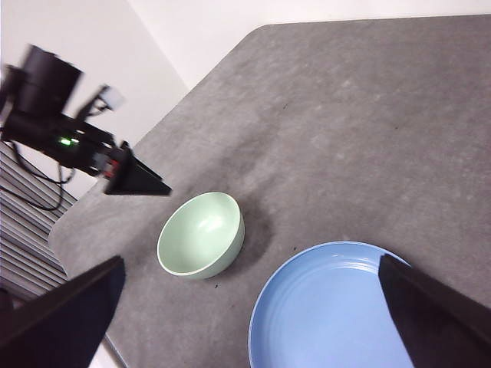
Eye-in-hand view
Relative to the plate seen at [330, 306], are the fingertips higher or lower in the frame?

Higher

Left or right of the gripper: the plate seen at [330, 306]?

Right

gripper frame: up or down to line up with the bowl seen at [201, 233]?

Down

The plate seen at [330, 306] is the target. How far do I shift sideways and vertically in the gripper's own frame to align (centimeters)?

8.8 centimeters right, 19.9 centimeters down

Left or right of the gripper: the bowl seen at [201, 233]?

Left

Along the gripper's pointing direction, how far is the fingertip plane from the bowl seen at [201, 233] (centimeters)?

38.5 centimeters

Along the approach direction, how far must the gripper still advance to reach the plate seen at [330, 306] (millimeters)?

210 millimeters

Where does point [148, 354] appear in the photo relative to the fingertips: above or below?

Below

